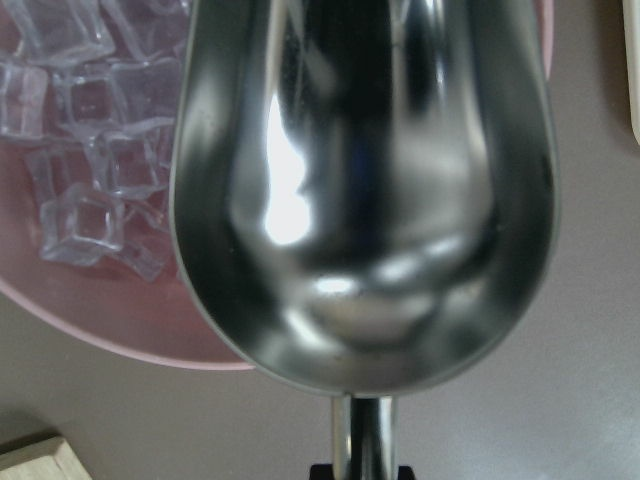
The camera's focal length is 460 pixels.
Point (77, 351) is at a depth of 25.9 centimeters.
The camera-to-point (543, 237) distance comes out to 12.3 centimeters.
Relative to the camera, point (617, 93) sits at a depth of 25.7 centimeters.
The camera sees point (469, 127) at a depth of 11.9 centimeters.
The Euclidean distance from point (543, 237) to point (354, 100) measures 6.2 centimeters.
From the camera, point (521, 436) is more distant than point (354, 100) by 21.3 centimeters.
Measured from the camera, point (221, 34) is 11.3 centimeters away.
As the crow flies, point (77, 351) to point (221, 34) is 21.6 centimeters.
